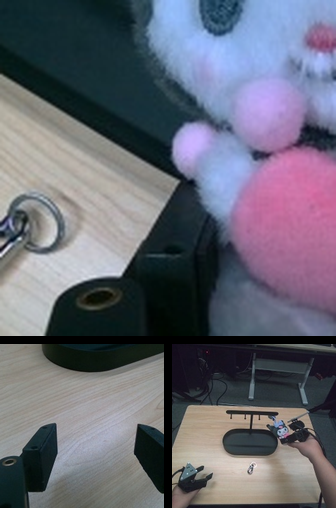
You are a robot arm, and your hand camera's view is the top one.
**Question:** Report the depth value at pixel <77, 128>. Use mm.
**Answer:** 278

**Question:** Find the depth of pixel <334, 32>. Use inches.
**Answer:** 2.7

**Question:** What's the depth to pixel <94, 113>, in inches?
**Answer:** 10.8

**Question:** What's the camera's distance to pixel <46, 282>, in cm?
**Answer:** 26.9

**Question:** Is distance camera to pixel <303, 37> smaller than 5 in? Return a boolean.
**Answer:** True

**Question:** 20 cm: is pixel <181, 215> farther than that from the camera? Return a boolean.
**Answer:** False

